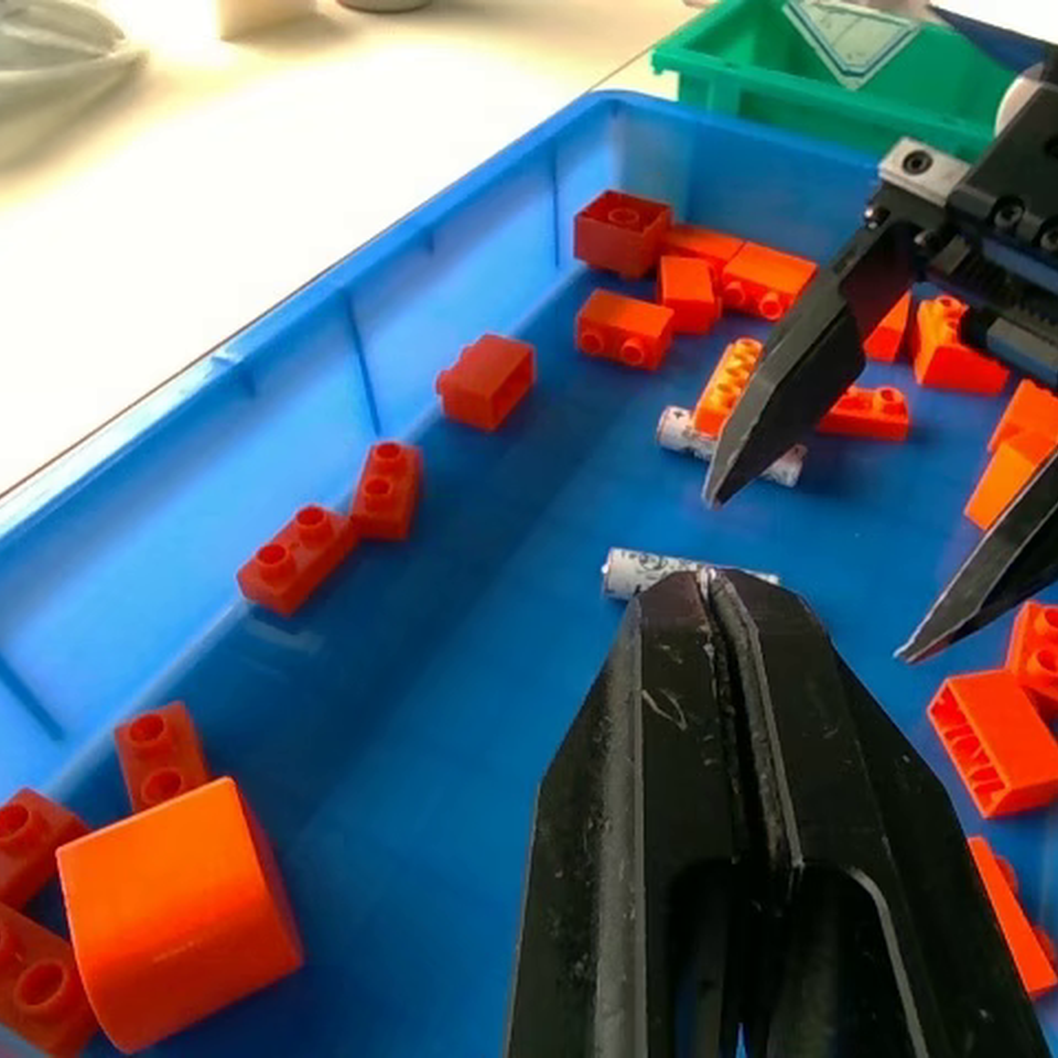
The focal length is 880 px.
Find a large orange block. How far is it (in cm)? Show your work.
Position in the image: (179, 884)
Edge pixels: (131, 816), (215, 1010)
Apparent span = √((215 - 131)² + (1010 - 816)²) = 211 px
True span ≈ 4.0 cm
Distance = focal length × true span / apparent span = 880 × 4.0 / 211 = 16.7 cm
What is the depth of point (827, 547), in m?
0.27
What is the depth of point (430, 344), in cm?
29.0
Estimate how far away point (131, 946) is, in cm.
14.7
